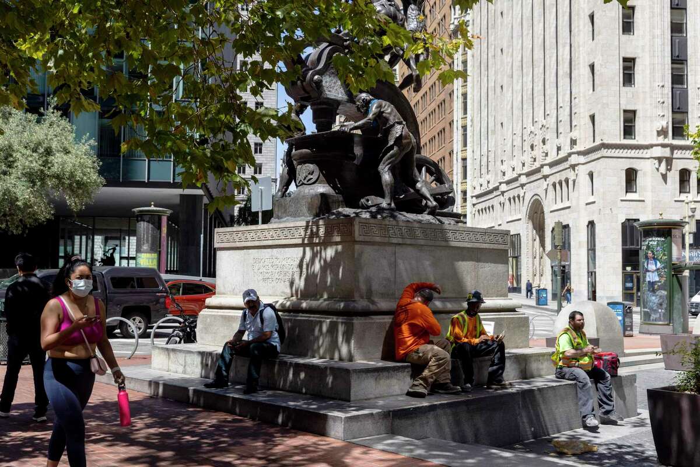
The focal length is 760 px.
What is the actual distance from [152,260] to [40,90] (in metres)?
13.4

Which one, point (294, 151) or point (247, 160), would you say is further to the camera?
point (294, 151)

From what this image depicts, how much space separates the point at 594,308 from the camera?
15289 mm

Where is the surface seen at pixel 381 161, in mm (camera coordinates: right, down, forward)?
(446, -1028, 10820)

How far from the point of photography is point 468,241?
1094 centimetres

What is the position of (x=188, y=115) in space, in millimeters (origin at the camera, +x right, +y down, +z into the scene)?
(-1957, -1426, 9195)

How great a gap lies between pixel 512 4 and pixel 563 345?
2437 inches

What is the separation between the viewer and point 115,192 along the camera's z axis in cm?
4069

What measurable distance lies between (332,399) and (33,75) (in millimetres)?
33270

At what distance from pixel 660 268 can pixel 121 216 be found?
38.3m

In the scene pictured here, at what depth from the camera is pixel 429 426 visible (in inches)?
308

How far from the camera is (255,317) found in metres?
9.29

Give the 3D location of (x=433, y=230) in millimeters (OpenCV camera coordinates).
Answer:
(1144, -36, 10430)

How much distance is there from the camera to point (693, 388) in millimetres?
7172

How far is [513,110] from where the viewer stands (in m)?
66.8

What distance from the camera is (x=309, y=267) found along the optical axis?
10.2 m

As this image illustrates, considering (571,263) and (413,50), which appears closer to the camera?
(413,50)

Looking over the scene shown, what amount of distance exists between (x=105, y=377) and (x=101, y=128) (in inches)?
1169

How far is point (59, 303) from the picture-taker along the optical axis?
17.2 feet

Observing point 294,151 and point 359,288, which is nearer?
point 359,288

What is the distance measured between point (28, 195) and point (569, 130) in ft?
120

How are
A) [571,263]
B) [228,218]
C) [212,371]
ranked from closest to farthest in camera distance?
1. [212,371]
2. [571,263]
3. [228,218]

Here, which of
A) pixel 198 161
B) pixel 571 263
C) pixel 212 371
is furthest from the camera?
pixel 571 263
